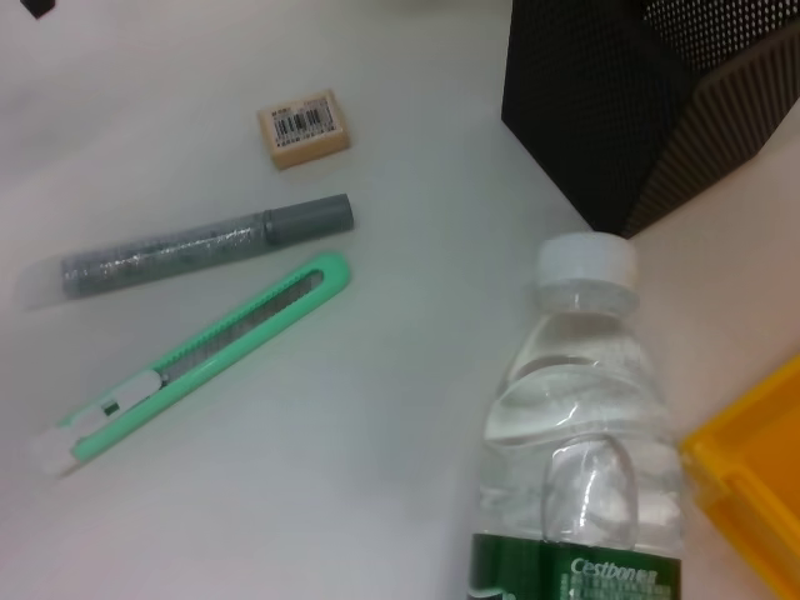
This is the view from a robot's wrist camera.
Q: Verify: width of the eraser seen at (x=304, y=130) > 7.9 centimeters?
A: No.
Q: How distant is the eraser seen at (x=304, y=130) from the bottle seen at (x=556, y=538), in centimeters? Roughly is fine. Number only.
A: 18
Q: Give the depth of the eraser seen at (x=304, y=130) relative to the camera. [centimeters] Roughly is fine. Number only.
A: 30
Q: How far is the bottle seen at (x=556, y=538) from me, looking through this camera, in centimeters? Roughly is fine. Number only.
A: 19
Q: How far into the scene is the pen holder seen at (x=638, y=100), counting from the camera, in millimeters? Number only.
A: 214
